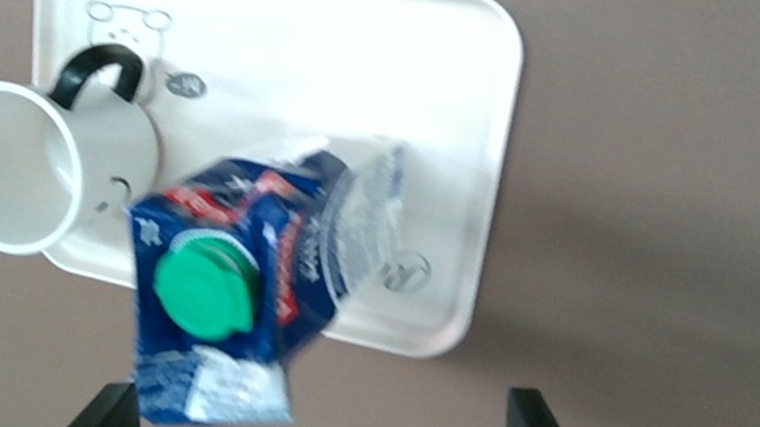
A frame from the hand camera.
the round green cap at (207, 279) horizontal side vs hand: left
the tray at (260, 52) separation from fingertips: 0.265 m
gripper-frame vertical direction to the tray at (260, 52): up
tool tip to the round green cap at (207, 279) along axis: 0.030 m
